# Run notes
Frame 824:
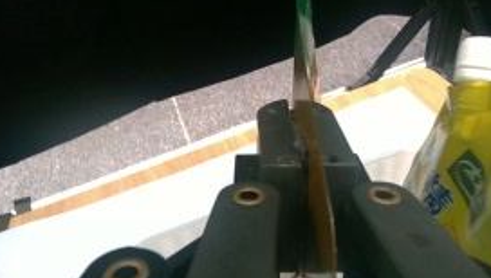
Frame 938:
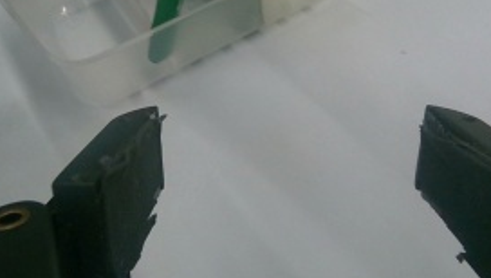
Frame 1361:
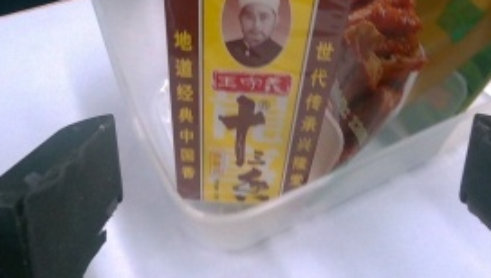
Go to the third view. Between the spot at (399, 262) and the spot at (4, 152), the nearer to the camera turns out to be the spot at (399, 262).
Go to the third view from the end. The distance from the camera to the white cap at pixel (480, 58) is 7 inches.
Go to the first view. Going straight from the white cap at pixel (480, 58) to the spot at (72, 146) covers 59 inches.
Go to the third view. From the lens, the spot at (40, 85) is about 11 inches away.
